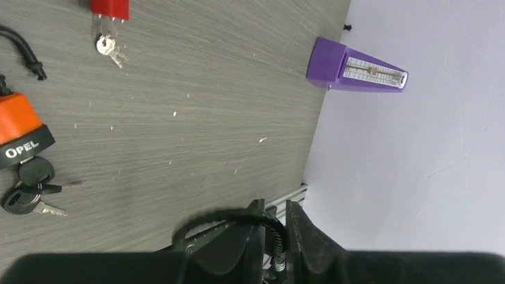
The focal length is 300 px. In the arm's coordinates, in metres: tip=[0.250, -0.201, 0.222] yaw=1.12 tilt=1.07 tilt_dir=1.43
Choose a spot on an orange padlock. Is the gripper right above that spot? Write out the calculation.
Orange padlock: pixel (18, 137)
Spot straight below the gripper: (42, 114)
Gap right in the picture ≈ -0.028 m
Gap up in the picture ≈ -0.001 m
Picture right, in the arm's axes = (cos(yaw), sin(yaw)) = (cos(1.12), sin(1.12)) = (0.436, 0.900)
Picture up, in the arm's axes = (-sin(yaw), cos(yaw)) = (-0.900, 0.436)
Move = gap right × picture right + gap up × picture up = -0.028 × (0.436, 0.900) + (-0.001) × (-0.900, 0.436) = (-0.011, -0.026) m
Target = tip + move = (0.250, -0.201) + (-0.011, -0.026) = (0.239, -0.227) m
Length of the move = √((-0.011)² + (-0.026)²) = 0.028 m
Lined up (within 0.02 m)? 0.028 ≥ 0.02, so no
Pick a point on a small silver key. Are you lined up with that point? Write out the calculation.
Small silver key: pixel (108, 49)
Spot straight below the gripper: (42, 114)
Gap right in the picture ≈ 0.068 m
Gap up in the picture ≈ 0.035 m
Picture right, in the arm's axes = (cos(yaw), sin(yaw)) = (cos(1.12), sin(1.12)) = (0.436, 0.900)
Picture up, in the arm's axes = (-sin(yaw), cos(yaw)) = (-0.900, 0.436)
Move = gap right × picture right + gap up × picture up = 0.068 × (0.436, 0.900) + 0.035 × (-0.900, 0.436) = (-0.002, 0.076) m
Target = tip + move = (0.250, -0.201) + (-0.002, 0.076) = (0.248, -0.125) m
Length of the move = √((-0.002)² + 0.076²) = 0.076 m
Lined up (within 0.02 m)? 0.076 ≥ 0.02, so no
